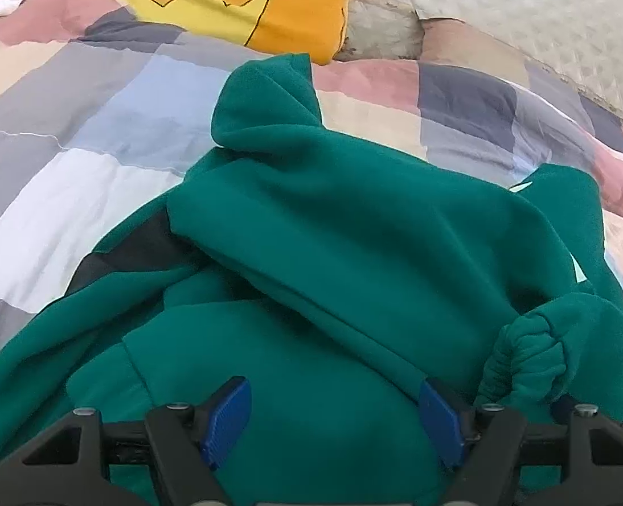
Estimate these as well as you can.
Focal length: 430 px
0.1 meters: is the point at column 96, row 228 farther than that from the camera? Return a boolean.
true
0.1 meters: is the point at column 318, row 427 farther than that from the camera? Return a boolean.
true
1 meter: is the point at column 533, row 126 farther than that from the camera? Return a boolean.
false
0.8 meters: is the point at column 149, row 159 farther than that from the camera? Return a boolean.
false
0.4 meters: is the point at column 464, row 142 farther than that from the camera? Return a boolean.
true
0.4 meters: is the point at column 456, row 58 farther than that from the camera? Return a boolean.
true
